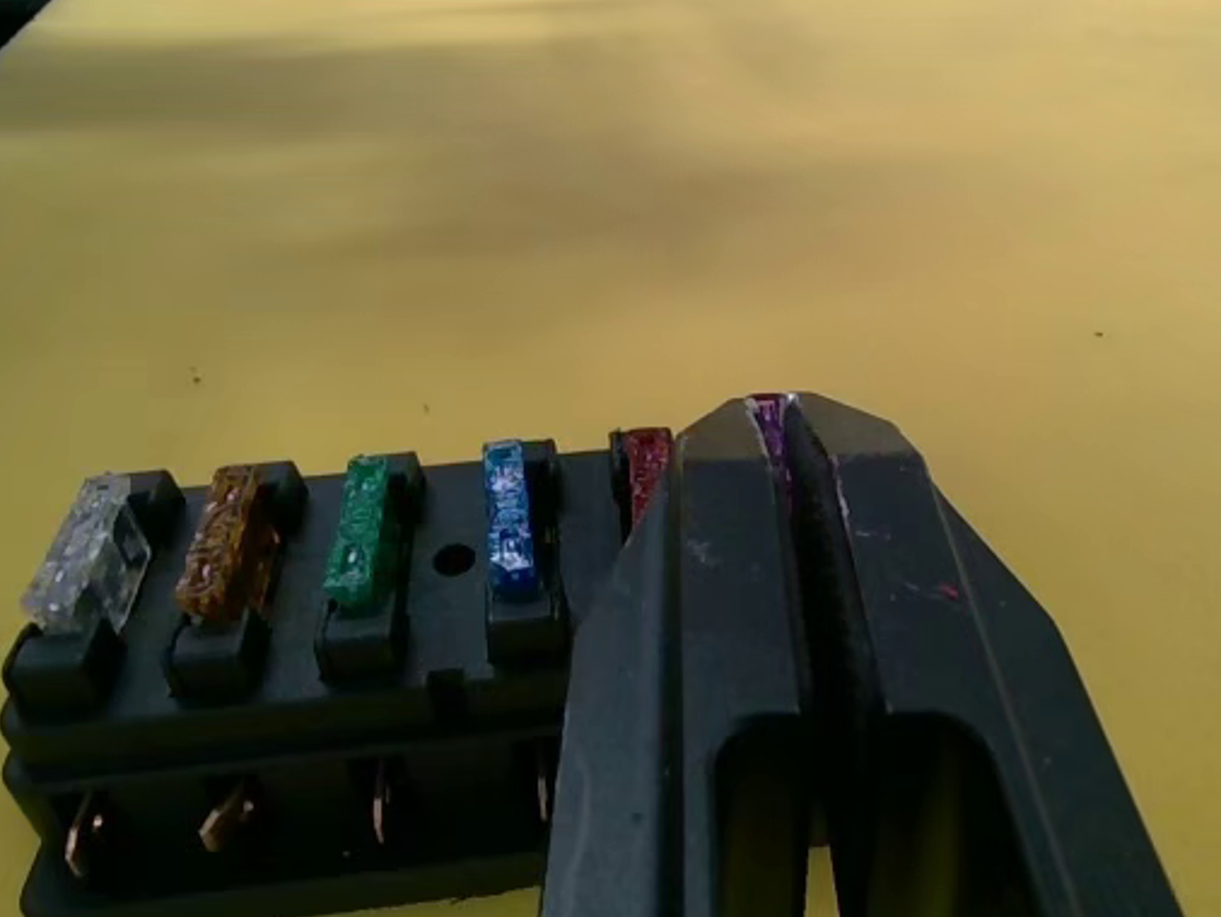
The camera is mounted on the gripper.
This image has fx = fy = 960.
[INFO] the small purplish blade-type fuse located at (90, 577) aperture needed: 0.011 m
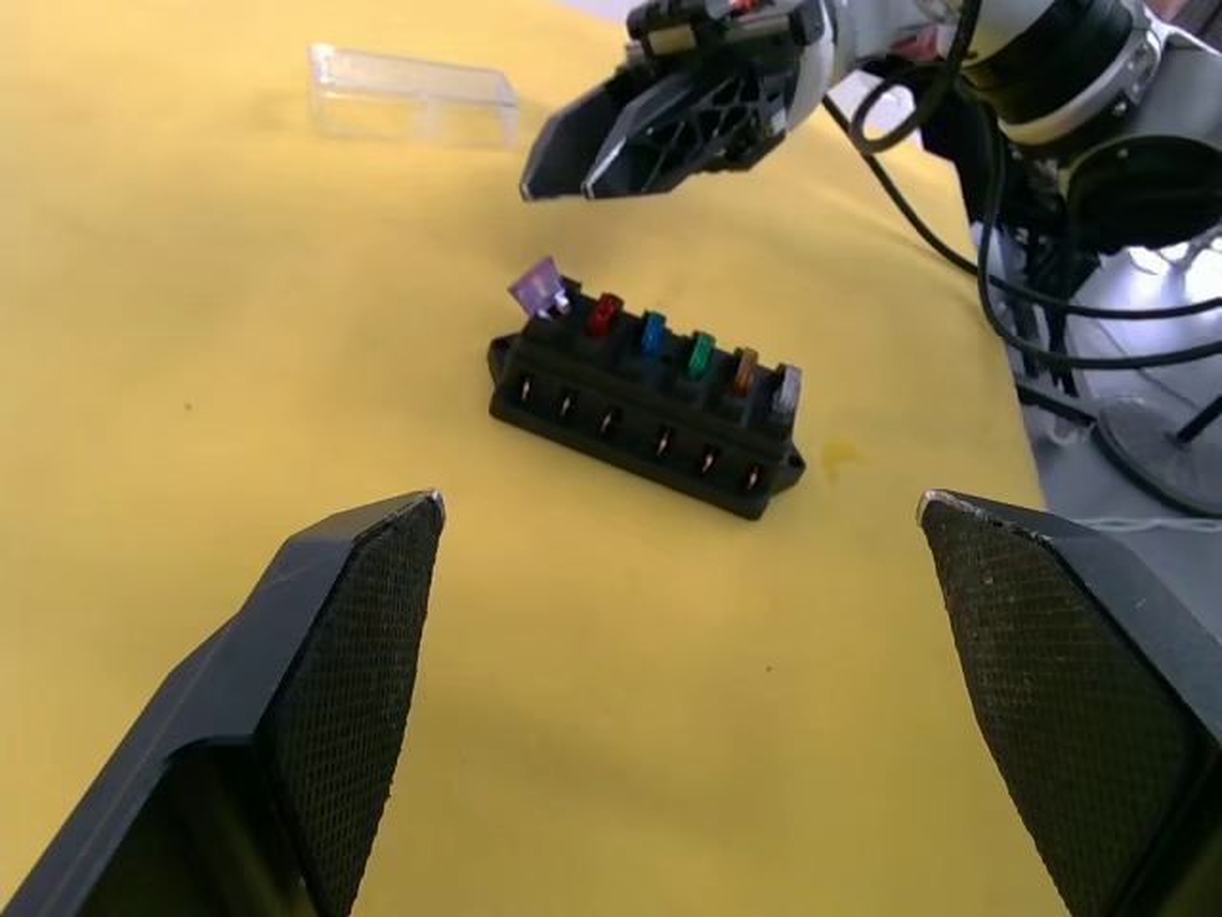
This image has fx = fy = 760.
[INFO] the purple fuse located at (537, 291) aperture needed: 0.016 m
